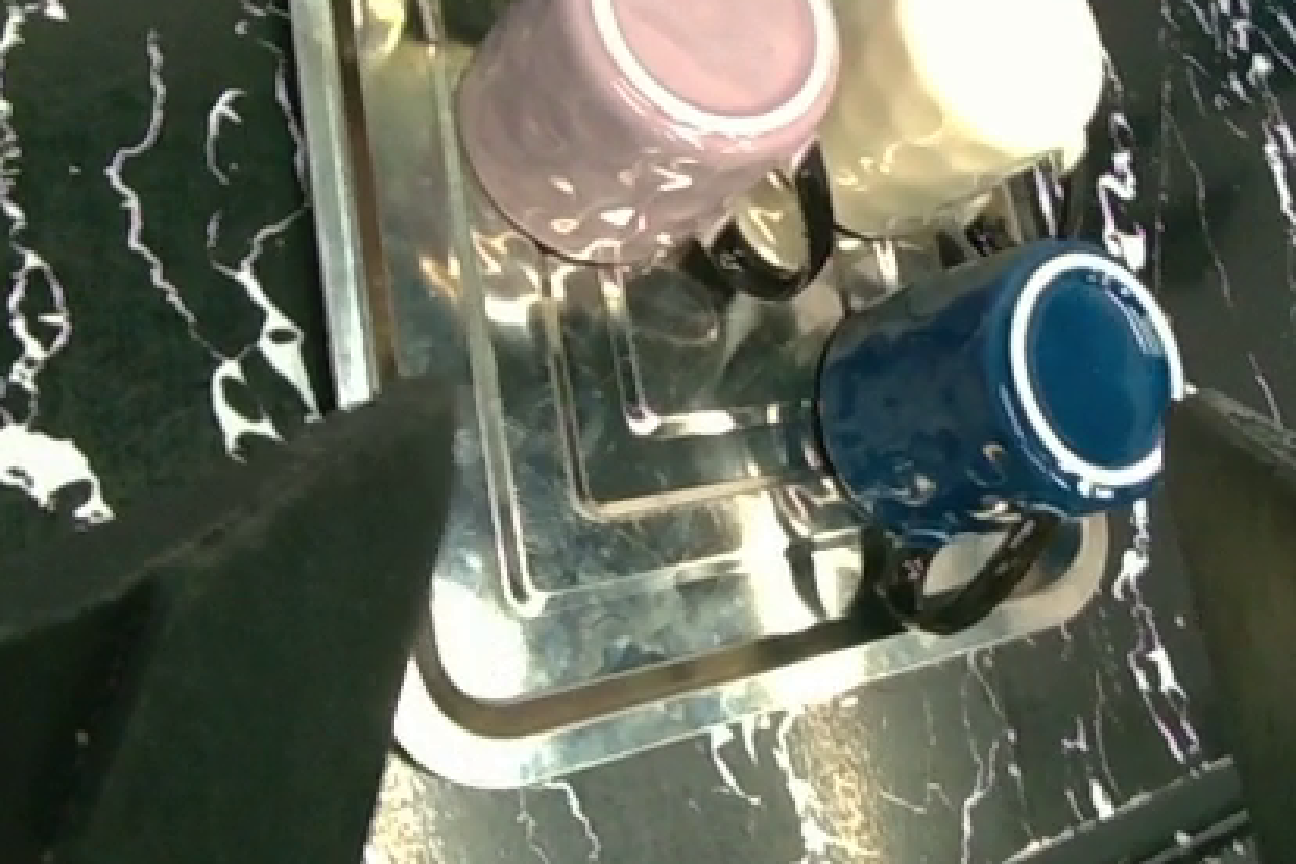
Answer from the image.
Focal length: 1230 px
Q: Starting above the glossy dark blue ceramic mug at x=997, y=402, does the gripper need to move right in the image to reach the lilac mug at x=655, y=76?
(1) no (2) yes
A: (1) no
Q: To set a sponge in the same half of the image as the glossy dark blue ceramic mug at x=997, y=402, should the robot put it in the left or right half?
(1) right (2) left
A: (1) right
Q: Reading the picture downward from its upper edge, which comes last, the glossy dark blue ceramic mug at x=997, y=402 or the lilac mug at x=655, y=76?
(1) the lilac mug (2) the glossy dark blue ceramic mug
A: (2) the glossy dark blue ceramic mug
